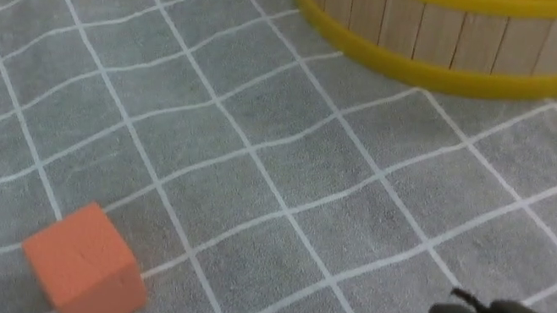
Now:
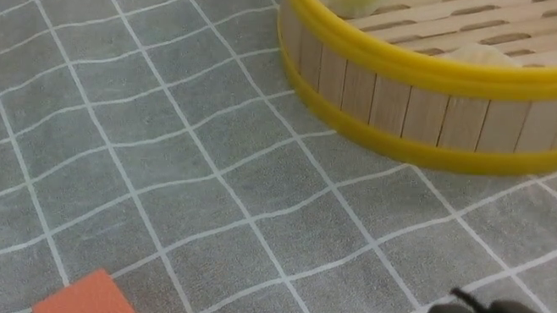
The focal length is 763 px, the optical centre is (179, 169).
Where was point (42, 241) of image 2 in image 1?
[33, 172]
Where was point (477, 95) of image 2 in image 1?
[495, 14]
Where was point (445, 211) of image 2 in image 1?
[456, 138]
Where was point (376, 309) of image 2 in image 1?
[381, 242]
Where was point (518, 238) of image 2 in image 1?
[532, 166]
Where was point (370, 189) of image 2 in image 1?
[377, 116]
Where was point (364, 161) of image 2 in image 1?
[372, 86]
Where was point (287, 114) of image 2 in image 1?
[290, 35]
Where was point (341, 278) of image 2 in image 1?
[345, 210]
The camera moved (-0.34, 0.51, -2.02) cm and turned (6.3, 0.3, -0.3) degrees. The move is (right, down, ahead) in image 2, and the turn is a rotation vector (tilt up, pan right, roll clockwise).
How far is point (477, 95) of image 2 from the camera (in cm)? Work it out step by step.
In image 1: (495, 14)
Lens distortion: small
Without the rotation = (495, 14) rotated by (-6.3, -0.3, 0.3) degrees = (486, 102)
Shift in x = 486 - 477 = 9 px, too small to triangulate
Estimated depth ~ 36.5 cm
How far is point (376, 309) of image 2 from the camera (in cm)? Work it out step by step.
In image 1: (381, 242)
Lens distortion: small
Without the rotation = (381, 242) rotated by (-6.3, -0.3, 0.3) degrees = (379, 329)
Shift in y = 329 - 309 = 20 px
Pixels from centre = 329 - 169 = 160 px
Depth = (focal length * move down - pixels from centre * move ahead) / shift = (763 * 0.51 - 160 * (-2.02)) / 20 = (389.13 - (-323.2)) / 20 = 712.33 / 20 = 35.6 cm
